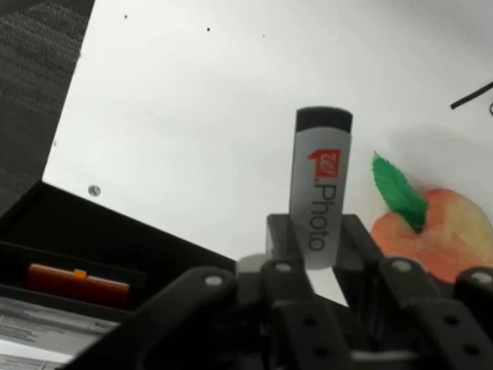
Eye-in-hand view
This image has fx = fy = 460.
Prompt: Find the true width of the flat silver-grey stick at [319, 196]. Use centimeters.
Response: Approximately 1.8 cm

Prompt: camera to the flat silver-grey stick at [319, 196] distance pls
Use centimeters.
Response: Approximately 15.9 cm

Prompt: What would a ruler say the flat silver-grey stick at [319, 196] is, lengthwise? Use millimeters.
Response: Approximately 56 mm

